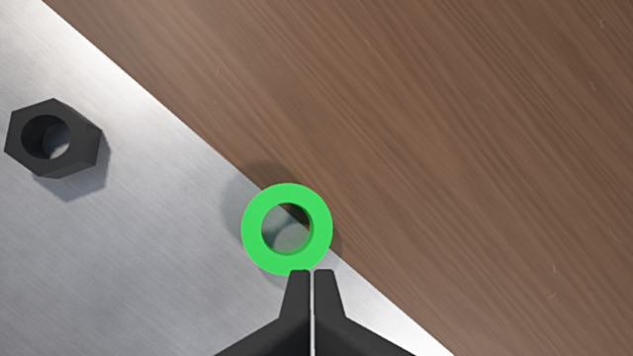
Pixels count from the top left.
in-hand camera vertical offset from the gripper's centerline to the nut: Up by 5 centimetres
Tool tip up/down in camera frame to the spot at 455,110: Up
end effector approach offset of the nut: 9 centimetres
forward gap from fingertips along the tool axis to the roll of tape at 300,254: 8 centimetres
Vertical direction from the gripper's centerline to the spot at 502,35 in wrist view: Up
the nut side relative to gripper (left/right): Left
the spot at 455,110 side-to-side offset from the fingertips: Right by 10 centimetres
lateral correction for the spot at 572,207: Right by 19 centimetres
